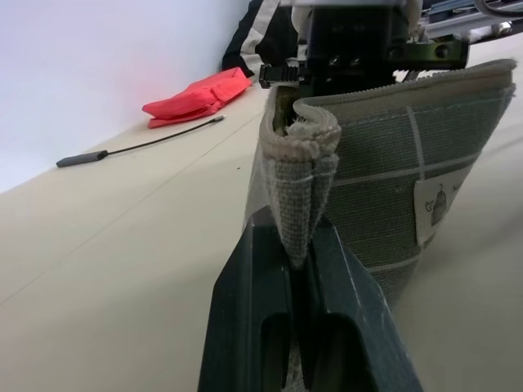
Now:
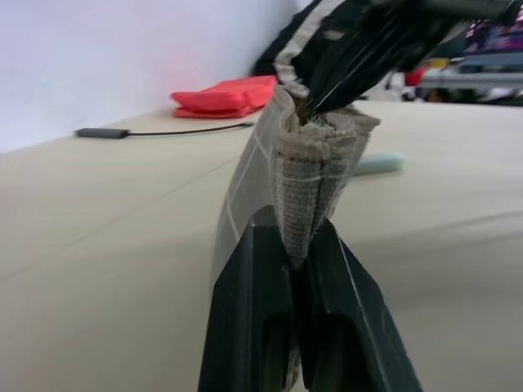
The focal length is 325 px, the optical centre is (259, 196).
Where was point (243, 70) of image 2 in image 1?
[210, 68]
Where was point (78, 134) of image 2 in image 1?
[59, 165]
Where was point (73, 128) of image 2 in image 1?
[55, 161]
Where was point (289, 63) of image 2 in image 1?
[254, 51]
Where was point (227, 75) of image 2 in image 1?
[196, 76]
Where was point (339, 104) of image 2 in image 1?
moved
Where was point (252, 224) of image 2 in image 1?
on the gripper
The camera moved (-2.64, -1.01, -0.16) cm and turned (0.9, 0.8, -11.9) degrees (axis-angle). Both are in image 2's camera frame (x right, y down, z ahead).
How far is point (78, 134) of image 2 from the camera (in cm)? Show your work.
Same point in image 1: (59, 165)
Lens distortion: small
Corrected for the turn = (59, 165) rotated by (-0.9, -0.8, 11.9) degrees = (63, 129)
Shift in x = 63 - 78 = -15 px
Pixels from centre = 63 - 259 = -196 px
Depth = (focal length × move right - pixels from centre × move ahead) / shift = (325 × (-2.64) - (-196) × (-0.16)) / (-15) = (-858 - 31.36) / (-15) = -889.36 / (-15) = 59.3 cm
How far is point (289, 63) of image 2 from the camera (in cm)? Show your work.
Same point in image 1: (254, 51)
Lens distortion: small
Corrected for the turn = (254, 51) rotated by (-0.9, -0.8, 11.9) degrees = (279, 59)
Shift in x = 279 - 289 = -10 px
Pixels from centre = 279 - 259 = 20 px
Depth = (focal length × move right - pixels from centre × move ahead) / shift = (325 × (-2.64) - 20 × (-0.16)) / (-10) = (-858 - (-3.2)) / (-10) = -854.8 / (-10) = 85.5 cm
